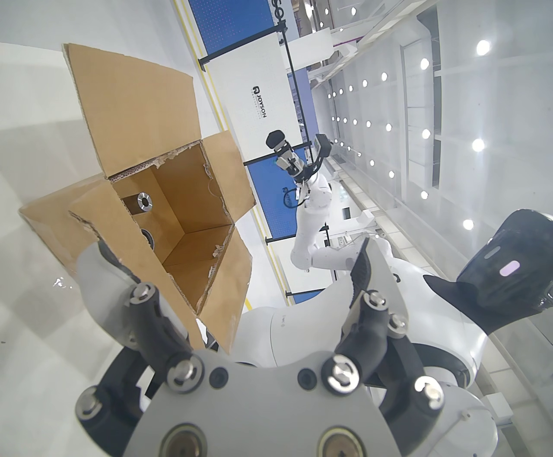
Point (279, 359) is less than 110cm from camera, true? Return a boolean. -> True
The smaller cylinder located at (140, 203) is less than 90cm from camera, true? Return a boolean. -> True
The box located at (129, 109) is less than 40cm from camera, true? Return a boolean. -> True
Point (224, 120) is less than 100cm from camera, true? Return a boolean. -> False
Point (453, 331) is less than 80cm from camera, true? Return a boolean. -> True
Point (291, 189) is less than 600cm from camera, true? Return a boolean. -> True
